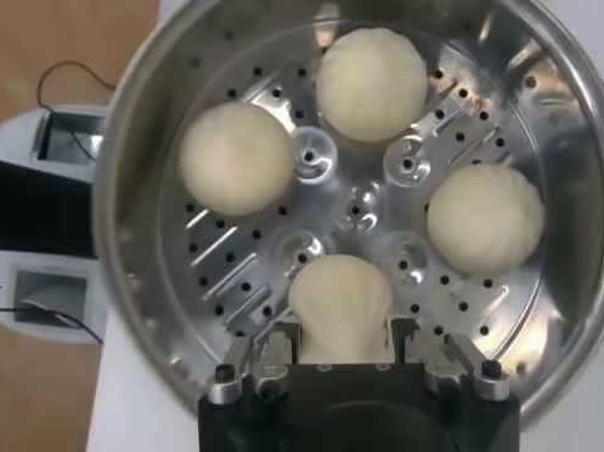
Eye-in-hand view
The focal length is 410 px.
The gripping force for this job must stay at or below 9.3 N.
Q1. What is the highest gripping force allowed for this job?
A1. The highest gripping force allowed is 9.3 N.

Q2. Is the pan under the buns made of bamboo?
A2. No, it's shiny metal.

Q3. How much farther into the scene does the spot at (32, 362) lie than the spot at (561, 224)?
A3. About 36.3 inches

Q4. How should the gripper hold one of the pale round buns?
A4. Squeeze it lightly so that it doesn't get crushed or dented.

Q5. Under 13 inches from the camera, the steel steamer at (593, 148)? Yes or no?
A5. Yes

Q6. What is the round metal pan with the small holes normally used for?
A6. It is normally used for steaming food, with steam rising through the holes.

